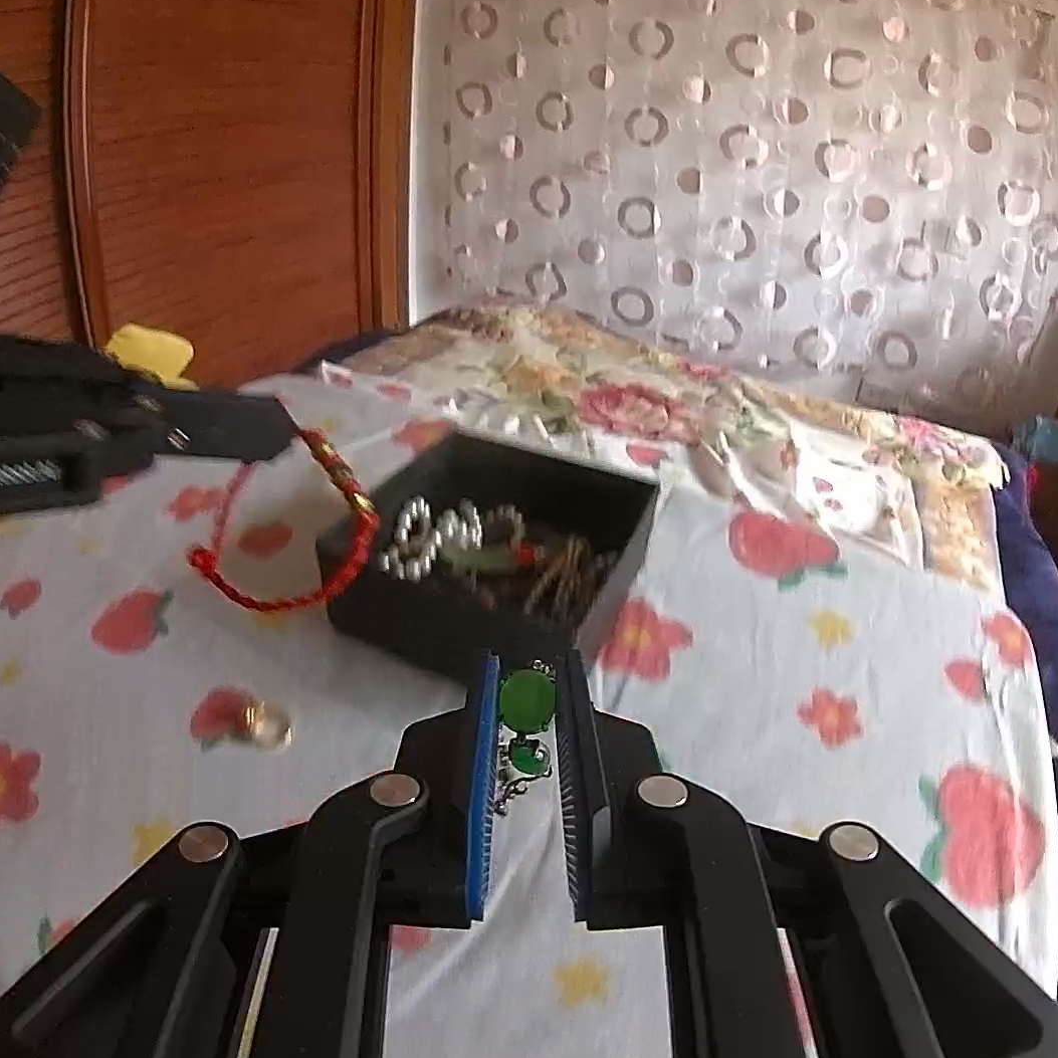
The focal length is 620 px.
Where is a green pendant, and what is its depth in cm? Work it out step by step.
Location: (526, 699)
Edge pixels: (527, 668), (527, 733)
Size in pixels = 733 - 668 = 65 px
Real size ~ 1.2 cm
Depth = focal length * real size / size in pixels = 620 * 1.2 / 65 = 11.4 cm
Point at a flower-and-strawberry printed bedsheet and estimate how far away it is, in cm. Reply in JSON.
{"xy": [806, 676], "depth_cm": 28.5}
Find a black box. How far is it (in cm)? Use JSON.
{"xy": [426, 622], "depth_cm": 26.0}
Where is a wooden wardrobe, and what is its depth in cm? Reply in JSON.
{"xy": [175, 223], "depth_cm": 82.1}
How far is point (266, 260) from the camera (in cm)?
104.8
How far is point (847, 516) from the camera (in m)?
0.901
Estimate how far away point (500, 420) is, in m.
1.060
